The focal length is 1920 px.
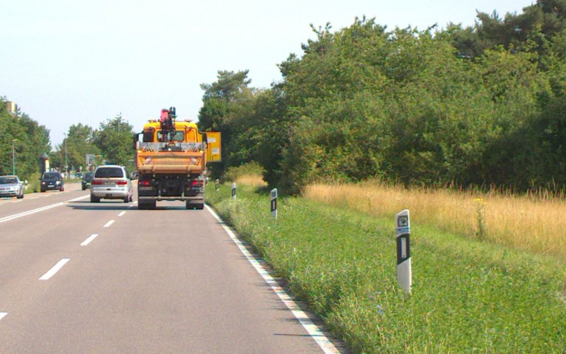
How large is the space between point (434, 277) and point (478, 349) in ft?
16.8

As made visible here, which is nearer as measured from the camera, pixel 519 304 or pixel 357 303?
pixel 519 304

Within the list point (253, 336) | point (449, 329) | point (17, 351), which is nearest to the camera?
point (449, 329)

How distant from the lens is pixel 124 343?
1699 centimetres

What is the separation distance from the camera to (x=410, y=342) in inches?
581

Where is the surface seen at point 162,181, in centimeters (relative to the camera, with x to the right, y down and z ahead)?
(-442, 18, 7050)

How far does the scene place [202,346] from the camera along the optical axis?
16846mm

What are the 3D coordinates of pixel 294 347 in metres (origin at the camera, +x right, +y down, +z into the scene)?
(0.10, 1.47, 16.78)

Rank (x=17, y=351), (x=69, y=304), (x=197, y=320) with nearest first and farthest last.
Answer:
(x=17, y=351) → (x=197, y=320) → (x=69, y=304)

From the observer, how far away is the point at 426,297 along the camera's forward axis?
55.9 ft

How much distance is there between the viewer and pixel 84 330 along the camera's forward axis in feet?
59.8

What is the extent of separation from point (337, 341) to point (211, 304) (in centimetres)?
463

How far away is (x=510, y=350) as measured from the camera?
12.3 meters

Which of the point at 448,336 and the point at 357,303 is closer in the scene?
the point at 448,336

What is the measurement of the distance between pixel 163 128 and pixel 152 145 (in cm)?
558

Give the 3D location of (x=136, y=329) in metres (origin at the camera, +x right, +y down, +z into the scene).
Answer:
(-1.39, 1.44, 18.29)

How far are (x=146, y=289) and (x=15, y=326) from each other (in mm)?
5882

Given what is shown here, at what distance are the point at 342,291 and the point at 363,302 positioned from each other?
1.89m

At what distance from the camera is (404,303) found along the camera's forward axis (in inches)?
620

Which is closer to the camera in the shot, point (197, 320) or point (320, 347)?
point (320, 347)

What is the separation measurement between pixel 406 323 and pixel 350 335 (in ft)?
8.80

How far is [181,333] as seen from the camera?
59.1 feet

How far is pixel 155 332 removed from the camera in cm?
1808
